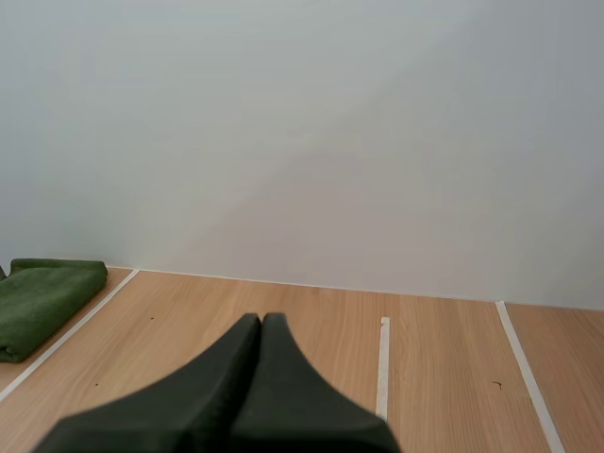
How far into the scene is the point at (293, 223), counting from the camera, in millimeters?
Close to 551 mm.

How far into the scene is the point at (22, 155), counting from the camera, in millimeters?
Close to 600 mm.

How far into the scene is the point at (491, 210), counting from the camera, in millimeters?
Close to 476 mm.

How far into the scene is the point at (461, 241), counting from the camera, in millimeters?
Close to 505 mm.

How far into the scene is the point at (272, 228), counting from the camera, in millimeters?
Close to 564 mm.

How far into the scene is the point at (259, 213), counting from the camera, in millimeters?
Close to 556 mm.

